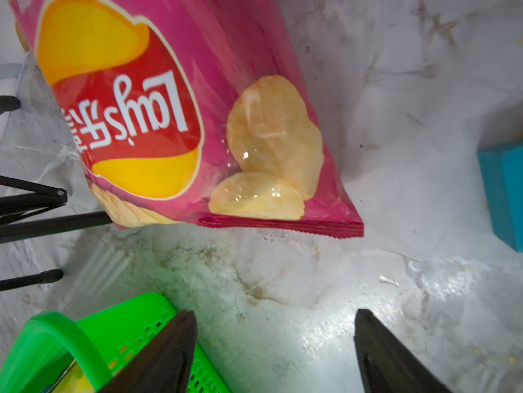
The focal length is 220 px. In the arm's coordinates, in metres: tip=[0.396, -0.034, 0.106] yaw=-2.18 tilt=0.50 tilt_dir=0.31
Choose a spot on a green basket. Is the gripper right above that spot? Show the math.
Green basket: at (106, 337)
Going straight down, the gripper lands at: (320, 245)
Offset right in the image ≈ -0.167 m
Offset up in the image ≈ -0.080 m
Image right, in the arm's axes = (cos(yaw), sin(yaw)) = (cos(-2.18), sin(-2.18)) = (-0.572, -0.820)
Image up, in the arm's axes = (-sin(yaw), cos(yaw)) = (0.820, -0.572)
Move = offset right × image right + offset up × image up = -0.167 × (-0.572, -0.820) + (-0.080) × (0.820, -0.572) = (0.030, 0.183) m
Target = tip + move = (0.396, -0.034) + (0.030, 0.183) = (0.426, 0.149) m
Length of the move = √(0.030² + 0.183²) = 0.185 m
Lined up (within 0.02 m)? 0.185 ≥ 0.02, so no
